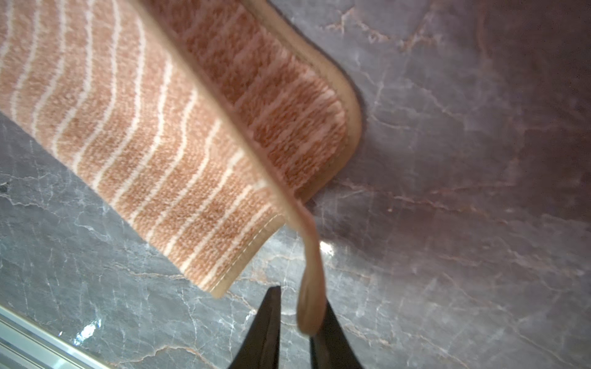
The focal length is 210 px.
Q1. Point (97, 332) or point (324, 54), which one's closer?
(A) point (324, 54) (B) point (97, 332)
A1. (A) point (324, 54)

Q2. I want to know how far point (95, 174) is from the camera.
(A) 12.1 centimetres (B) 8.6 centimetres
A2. (A) 12.1 centimetres

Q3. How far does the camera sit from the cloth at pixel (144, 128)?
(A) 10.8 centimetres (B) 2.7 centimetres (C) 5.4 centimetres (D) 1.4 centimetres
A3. (A) 10.8 centimetres

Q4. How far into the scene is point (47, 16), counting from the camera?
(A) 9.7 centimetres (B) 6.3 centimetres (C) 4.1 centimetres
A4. (A) 9.7 centimetres

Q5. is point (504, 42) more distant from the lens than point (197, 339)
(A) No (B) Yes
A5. (A) No

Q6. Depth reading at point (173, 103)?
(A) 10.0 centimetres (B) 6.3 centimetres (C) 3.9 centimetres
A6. (A) 10.0 centimetres

